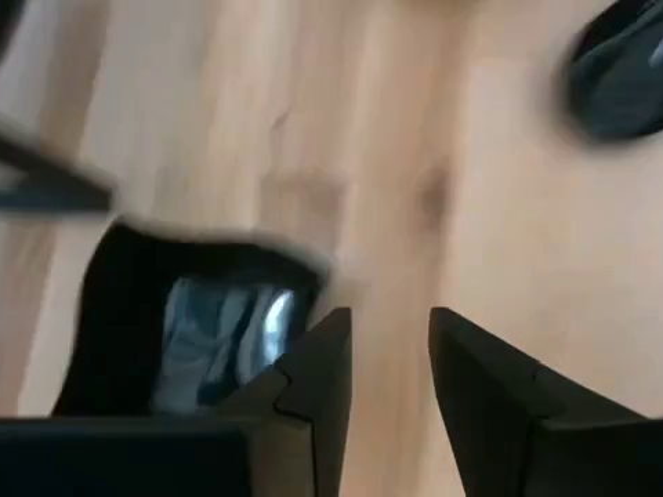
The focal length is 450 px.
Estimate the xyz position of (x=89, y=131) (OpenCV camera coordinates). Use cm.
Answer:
(-11.5, -5.5, 21.7)

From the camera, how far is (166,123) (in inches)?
8.28

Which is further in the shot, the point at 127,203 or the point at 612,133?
the point at 127,203

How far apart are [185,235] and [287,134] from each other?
63mm

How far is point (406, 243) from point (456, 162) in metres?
0.040

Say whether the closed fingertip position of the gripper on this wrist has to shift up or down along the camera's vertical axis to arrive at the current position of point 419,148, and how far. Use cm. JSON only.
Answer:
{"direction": "up", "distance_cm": 6.2}

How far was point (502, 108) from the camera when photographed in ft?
0.600

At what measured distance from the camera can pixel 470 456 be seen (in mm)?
80

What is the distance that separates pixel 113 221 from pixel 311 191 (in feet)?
0.300

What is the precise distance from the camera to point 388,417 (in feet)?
0.557

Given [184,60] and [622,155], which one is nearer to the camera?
[622,155]

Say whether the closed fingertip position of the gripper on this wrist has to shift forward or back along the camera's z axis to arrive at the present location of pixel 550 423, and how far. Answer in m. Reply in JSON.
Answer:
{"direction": "back", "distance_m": 0.054}

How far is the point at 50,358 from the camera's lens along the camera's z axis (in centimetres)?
19.9

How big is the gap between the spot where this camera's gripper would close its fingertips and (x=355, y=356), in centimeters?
7.1

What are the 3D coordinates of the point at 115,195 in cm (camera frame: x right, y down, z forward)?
(-9.8, -2.4, 20.8)

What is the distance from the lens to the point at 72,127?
0.219 metres

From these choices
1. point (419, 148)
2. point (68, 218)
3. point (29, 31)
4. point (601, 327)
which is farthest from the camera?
point (29, 31)

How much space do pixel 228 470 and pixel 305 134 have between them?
0.571 ft

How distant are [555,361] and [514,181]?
71 mm

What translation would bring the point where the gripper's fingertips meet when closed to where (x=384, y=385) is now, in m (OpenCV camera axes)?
(0.005, 0.033, 0.063)

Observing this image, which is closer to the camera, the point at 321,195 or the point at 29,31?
the point at 321,195

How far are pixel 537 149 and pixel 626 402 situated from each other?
101 millimetres

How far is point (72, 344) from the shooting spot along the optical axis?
199 mm

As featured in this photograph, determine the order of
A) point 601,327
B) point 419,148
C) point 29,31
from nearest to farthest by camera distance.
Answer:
point 601,327
point 419,148
point 29,31

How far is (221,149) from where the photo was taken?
7.98 inches

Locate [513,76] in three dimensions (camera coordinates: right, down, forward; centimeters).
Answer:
(7.6, -7.2, 18.4)

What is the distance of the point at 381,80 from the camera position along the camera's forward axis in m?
0.195
